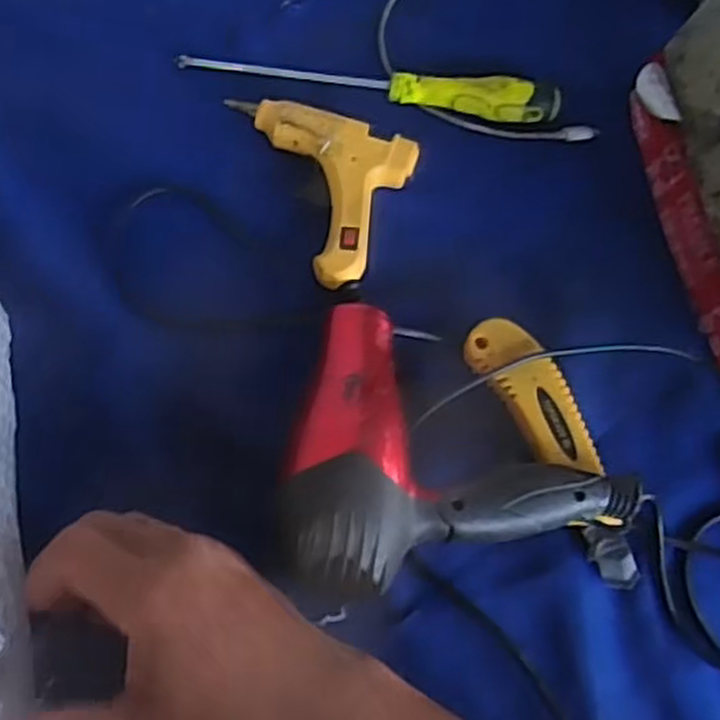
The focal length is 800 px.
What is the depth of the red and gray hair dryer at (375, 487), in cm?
40.2
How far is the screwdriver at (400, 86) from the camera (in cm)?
52.9
